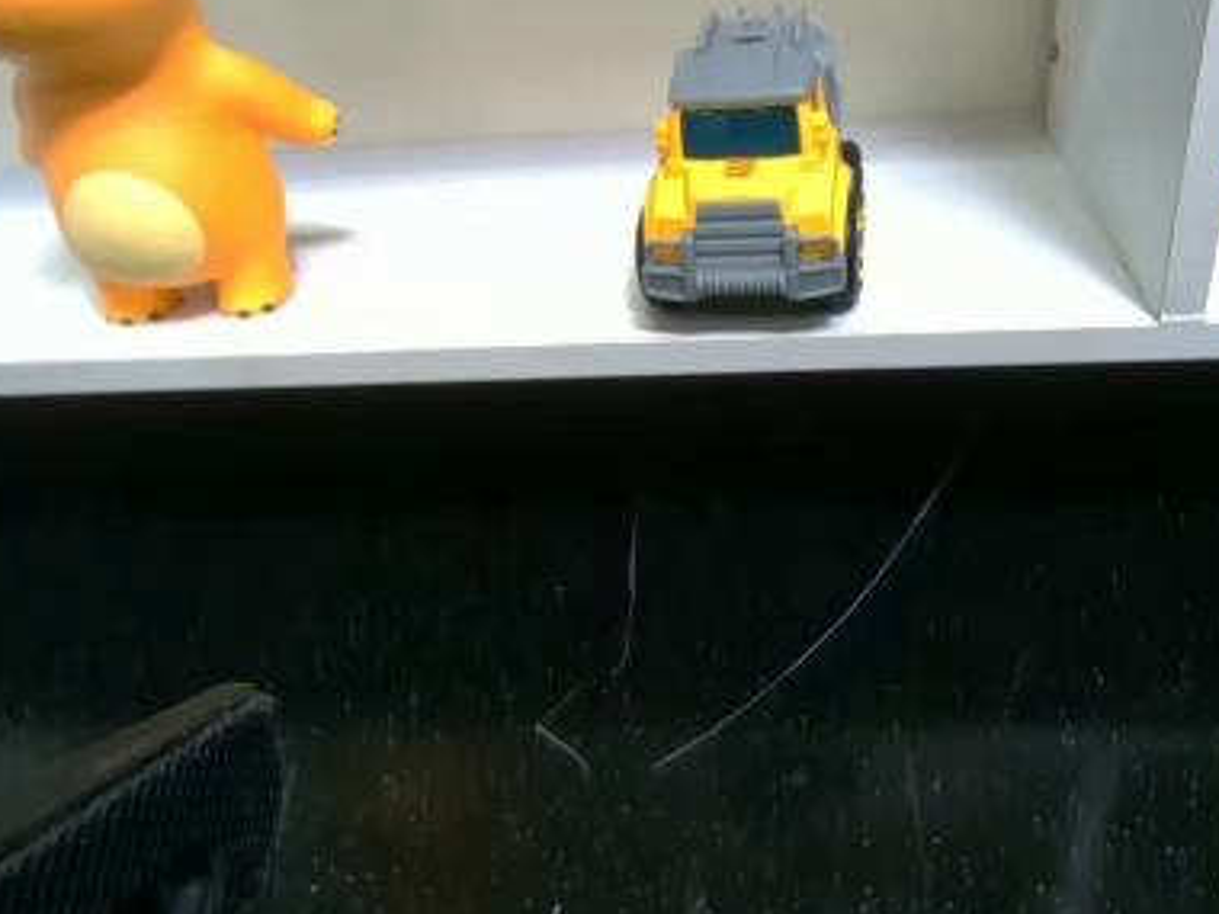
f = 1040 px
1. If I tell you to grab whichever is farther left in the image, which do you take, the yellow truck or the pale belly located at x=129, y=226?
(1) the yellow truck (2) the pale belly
2
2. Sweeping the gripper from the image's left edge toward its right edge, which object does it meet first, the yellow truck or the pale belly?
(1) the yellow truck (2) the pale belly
2
